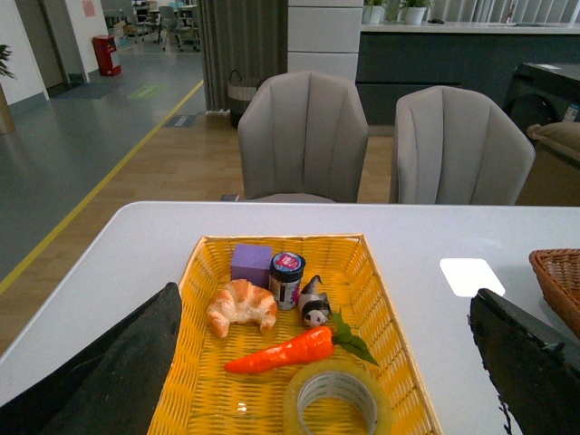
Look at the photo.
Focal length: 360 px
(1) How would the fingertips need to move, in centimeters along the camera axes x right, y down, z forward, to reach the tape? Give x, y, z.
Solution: (4.6, 15.3, 29.8)
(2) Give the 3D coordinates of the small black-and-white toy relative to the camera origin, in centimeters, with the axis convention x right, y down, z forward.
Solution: (3.2, 11.3, 50.1)
